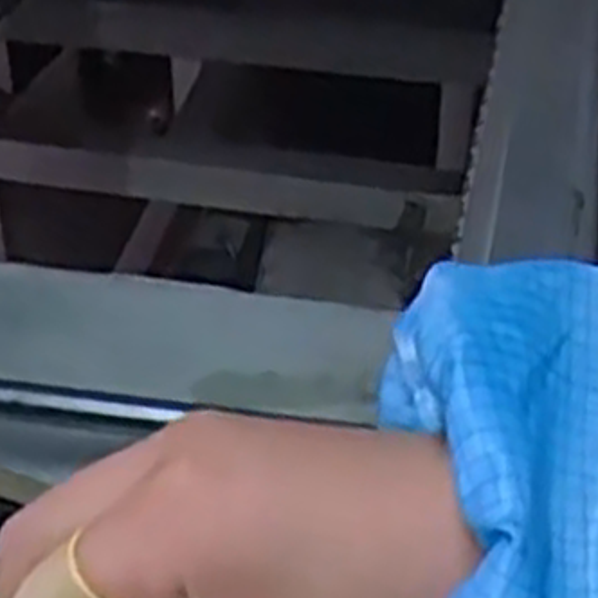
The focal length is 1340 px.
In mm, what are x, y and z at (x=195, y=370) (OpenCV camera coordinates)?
(-45, 31, 593)

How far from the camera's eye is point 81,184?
1062 mm

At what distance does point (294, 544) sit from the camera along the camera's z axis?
0.277 metres

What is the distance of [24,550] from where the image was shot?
30.0 cm

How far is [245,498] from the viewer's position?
276mm

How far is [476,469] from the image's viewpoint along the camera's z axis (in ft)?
0.866

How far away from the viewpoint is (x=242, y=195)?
3.429ft

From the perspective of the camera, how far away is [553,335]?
305 millimetres

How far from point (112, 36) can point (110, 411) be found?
17.36 inches

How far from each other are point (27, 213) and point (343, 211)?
0.262 m

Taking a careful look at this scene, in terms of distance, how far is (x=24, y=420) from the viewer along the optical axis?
53.1 cm

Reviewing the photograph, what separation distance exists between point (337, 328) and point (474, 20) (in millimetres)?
270

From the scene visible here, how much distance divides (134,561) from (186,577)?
0.037 ft

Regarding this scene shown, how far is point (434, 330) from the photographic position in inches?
11.47

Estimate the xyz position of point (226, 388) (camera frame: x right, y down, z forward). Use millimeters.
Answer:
(-32, 39, 592)

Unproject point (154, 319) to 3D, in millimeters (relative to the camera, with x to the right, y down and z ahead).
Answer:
(-65, 9, 608)
